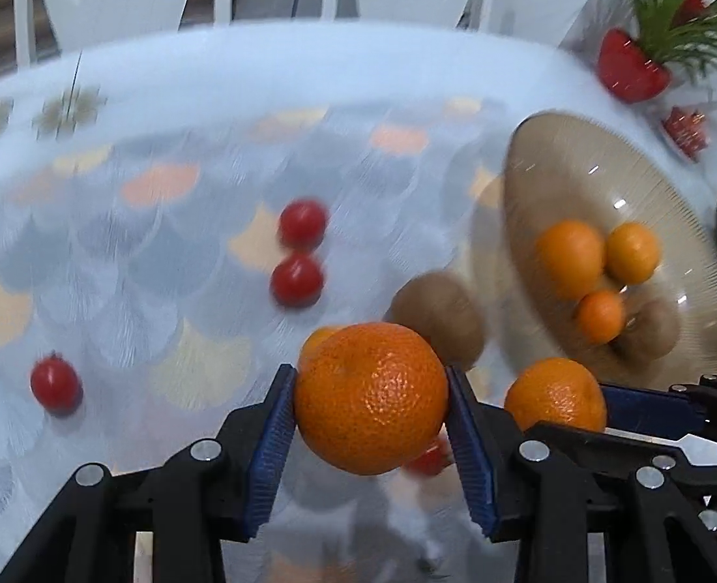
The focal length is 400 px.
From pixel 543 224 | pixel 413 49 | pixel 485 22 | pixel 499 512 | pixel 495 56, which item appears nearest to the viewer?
pixel 499 512

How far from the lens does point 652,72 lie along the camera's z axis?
0.488m

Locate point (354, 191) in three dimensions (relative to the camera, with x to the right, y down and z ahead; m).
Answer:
(-0.003, -0.071, 0.282)

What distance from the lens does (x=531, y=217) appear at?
1.041 feet

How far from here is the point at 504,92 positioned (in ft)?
1.453

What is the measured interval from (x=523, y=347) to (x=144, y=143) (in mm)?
323

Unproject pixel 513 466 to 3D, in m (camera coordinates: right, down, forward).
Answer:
(0.033, 0.038, 0.076)

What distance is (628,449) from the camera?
0.297 ft

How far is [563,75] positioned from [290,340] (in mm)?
631

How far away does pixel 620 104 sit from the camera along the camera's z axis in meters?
0.578

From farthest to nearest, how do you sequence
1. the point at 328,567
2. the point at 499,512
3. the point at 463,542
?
1. the point at 463,542
2. the point at 328,567
3. the point at 499,512

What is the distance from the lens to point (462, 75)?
0.434 m

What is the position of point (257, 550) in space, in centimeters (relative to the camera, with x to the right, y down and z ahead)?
(-5.1, 13.1, 16.8)

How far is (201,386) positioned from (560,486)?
0.597ft

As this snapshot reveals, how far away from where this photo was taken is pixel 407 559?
182 mm

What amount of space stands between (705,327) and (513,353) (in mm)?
214

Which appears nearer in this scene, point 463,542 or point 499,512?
point 499,512

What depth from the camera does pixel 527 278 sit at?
0.727 feet

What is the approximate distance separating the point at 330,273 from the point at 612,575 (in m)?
0.219

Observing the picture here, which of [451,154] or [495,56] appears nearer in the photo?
[451,154]

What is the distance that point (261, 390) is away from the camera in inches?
8.17

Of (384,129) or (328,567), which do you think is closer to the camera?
(328,567)

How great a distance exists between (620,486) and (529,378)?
67 mm
